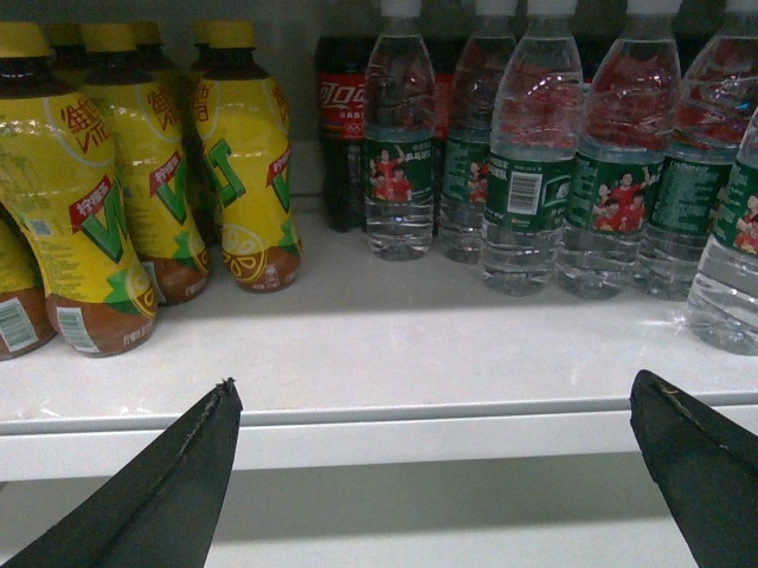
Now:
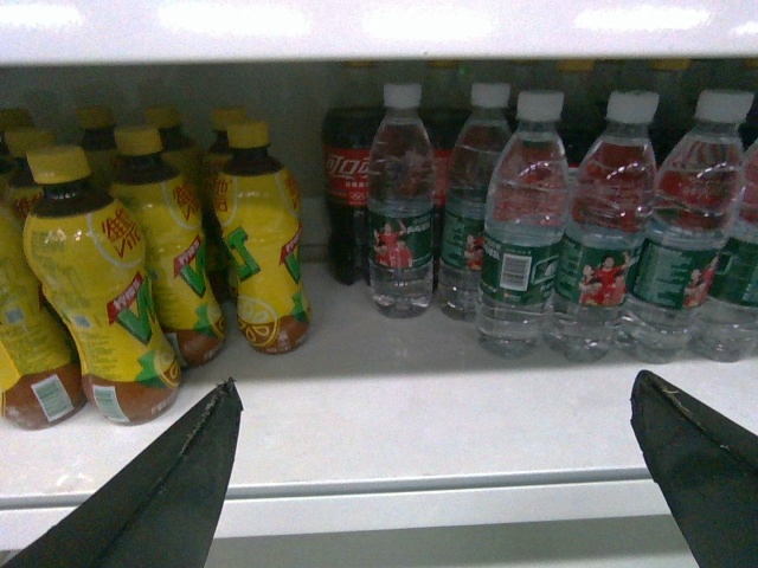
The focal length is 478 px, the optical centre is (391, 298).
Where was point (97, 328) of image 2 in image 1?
[59, 236]
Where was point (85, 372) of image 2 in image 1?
[48, 292]
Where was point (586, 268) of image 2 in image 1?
[602, 187]
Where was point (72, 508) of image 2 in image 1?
[30, 438]
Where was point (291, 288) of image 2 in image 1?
[280, 216]
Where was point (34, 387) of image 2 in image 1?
out of view
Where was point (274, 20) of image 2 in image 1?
out of view
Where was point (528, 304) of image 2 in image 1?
[538, 231]
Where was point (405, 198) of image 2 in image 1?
[404, 123]
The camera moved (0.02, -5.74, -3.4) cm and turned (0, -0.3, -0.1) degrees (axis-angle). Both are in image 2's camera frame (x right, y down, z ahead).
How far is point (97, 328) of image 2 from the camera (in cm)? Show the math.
Same point in image 1: (59, 236)
Lens distortion: small
With the camera's turn undone = (59, 236) rotated by (0, 0.3, 0.1) degrees = (63, 236)
Parallax in y = 236 - 328 = -92 px
Pixels from centre = 236 - 298 = -62 px
Depth = (focal length · move down - pixels from centre · move ahead) / parallax = (478 · (-5.74) - (-62) · (-3.4)) / (-92) = (-2743.72 - 210.8) / (-92) = -2954.52 / (-92) = 32.1 cm
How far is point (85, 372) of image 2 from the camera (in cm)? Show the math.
Same point in image 1: (48, 292)
Lens distortion: small
With the camera's turn undone = (48, 292) rotated by (0, 0.3, 0.1) degrees = (52, 291)
Parallax in y = 291 - 372 = -81 px
Pixels from centre = 291 - 298 = -7 px
Depth = (focal length · move down - pixels from centre · move ahead) / parallax = (478 · (-5.74) - (-7) · (-3.4)) / (-81) = (-2743.72 - 23.8) / (-81) = -2767.52 / (-81) = 34.2 cm
